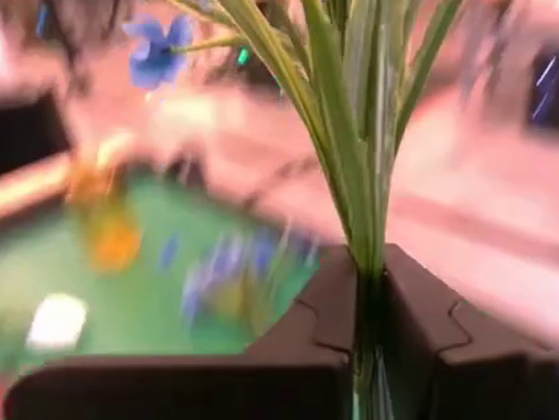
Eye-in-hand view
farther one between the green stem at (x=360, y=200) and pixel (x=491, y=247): Pixel (x=491, y=247)
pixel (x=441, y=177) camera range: 219 centimetres
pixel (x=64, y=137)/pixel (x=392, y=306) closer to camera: Pixel (x=392, y=306)
